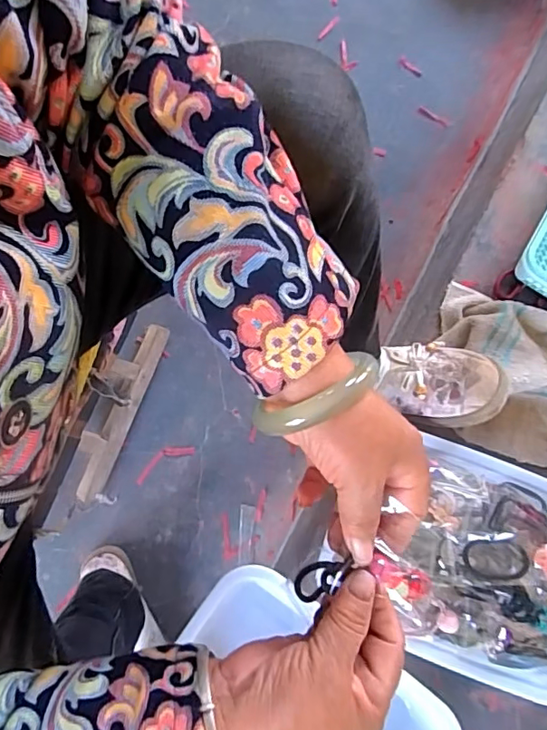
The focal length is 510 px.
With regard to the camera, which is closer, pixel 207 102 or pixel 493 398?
pixel 207 102

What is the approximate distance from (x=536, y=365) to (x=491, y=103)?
537mm

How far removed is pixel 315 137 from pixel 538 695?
58.6cm

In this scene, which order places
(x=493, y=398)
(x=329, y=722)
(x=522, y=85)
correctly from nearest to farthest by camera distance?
1. (x=329, y=722)
2. (x=493, y=398)
3. (x=522, y=85)

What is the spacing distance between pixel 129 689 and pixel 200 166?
0.287 m

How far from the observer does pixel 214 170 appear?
0.821 feet

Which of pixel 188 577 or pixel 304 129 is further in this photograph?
pixel 188 577

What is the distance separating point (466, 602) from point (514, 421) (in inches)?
8.79

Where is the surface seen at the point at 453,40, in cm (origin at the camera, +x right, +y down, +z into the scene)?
(31.9, -60.5, 92.6)

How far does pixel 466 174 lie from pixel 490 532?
2.035 feet

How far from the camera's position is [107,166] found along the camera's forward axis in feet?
0.827

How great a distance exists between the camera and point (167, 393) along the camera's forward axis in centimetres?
81.6

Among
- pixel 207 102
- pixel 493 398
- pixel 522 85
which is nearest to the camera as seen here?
pixel 207 102

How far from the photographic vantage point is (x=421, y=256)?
888mm

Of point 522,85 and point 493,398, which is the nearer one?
point 493,398

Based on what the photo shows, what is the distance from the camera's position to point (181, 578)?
795 mm

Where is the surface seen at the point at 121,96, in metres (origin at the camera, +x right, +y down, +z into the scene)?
(-0.077, -0.134, 0.234)

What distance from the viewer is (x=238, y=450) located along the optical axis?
81.6 cm

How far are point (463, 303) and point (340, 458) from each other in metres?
0.477

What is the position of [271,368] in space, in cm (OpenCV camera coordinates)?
(-0.4, -0.1, 26.5)

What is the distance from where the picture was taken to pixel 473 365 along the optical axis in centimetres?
58.3

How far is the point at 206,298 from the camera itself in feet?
0.859

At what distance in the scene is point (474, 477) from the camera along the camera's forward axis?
1.951 feet
